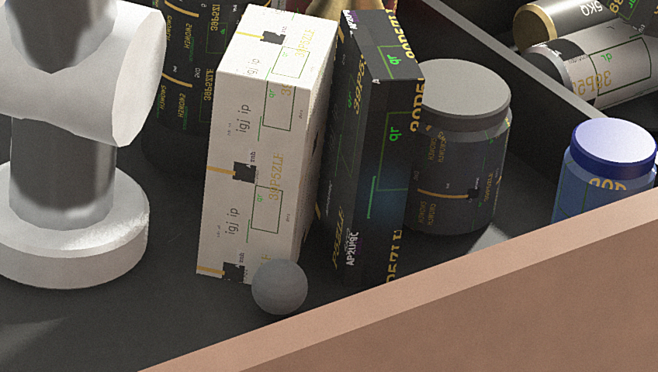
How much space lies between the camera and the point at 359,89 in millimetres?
1681

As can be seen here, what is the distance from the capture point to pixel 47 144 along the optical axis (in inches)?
65.68

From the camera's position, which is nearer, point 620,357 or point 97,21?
point 620,357

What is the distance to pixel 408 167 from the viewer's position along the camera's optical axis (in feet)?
5.570

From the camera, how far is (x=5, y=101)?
1.651 m

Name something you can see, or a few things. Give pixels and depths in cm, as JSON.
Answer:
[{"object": "ball", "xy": [279, 286], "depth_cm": 168.8}, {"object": "box", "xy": [368, 146], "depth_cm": 168.0}]

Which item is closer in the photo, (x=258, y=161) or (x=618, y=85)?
(x=258, y=161)

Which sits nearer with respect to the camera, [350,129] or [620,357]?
[620,357]

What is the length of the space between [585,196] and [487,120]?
10.8 cm

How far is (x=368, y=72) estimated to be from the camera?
165.8cm

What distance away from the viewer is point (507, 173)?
1.895m

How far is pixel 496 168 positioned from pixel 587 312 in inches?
25.97

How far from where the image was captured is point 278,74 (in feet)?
5.415

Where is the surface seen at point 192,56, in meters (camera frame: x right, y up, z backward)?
(-0.101, 0.095, -1.779)

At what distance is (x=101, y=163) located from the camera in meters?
1.692

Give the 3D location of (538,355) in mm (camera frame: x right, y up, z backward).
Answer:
(98, -79, -1135)

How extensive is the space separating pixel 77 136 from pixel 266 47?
14.4 cm

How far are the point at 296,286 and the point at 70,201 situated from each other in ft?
0.554
